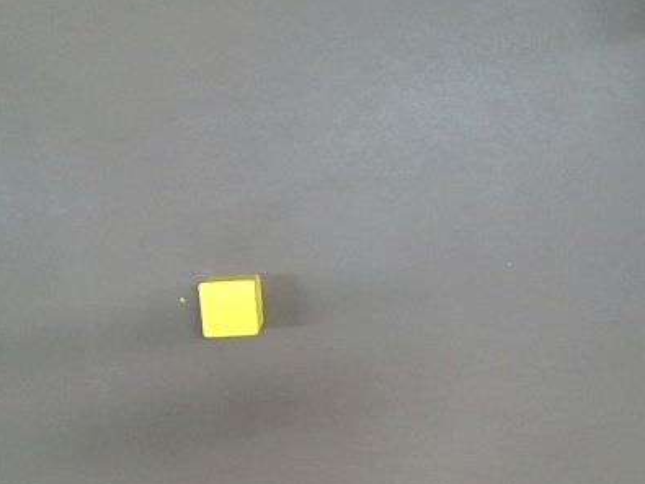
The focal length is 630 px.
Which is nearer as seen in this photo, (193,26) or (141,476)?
(193,26)

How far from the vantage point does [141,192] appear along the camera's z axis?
0.599m

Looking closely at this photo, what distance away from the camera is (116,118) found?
595mm

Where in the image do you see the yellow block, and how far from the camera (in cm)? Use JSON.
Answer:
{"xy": [231, 306], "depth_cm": 55.1}

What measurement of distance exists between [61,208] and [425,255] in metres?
0.345

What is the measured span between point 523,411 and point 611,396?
0.086 m

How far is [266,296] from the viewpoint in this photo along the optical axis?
0.602m

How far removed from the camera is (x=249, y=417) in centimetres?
61.3

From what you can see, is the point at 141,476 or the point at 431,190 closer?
the point at 431,190

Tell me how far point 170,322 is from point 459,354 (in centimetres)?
27.9

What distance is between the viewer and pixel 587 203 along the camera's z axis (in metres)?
0.577

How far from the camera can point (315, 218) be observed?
59.2 cm

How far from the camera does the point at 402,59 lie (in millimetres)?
576

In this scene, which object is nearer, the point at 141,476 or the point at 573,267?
the point at 573,267

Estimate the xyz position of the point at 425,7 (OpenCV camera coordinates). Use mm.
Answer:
(90, -205, 571)

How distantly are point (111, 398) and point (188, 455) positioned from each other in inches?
3.74

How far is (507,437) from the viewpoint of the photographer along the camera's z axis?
1.968 ft

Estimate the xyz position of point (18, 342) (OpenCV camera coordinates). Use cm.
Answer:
(-29.9, 9.9, 61.9)
